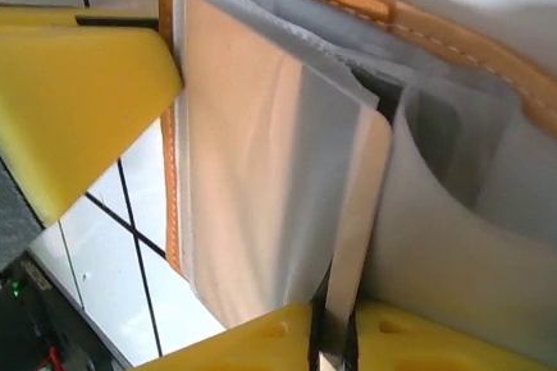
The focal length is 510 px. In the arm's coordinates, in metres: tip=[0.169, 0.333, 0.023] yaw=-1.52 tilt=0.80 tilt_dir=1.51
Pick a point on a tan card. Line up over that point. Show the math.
Tan card: at (272, 175)
Going straight down, the gripper lands at: (333, 328)
Gap right in the picture: about -0.015 m
Gap up in the picture: about 0.027 m
Picture right, in the arm's axes = (cos(yaw), sin(yaw)) = (cos(-1.52), sin(-1.52)) = (0.051, -0.999)
Picture up, in the arm's axes = (-sin(yaw), cos(yaw)) = (0.999, 0.051)
Move = gap right * picture right + gap up * picture up = -0.015 * (0.051, -0.999) + 0.027 * (0.999, 0.051) = (0.026, 0.016) m
New position = tip + move = (0.169, 0.333) + (0.026, 0.016) = (0.195, 0.349) m
Length of the move = sqrt(0.026^2 + 0.016^2) = 0.031 m
Lined up to begin with (within 0.02 m)? 0.031 >= 0.02, so no
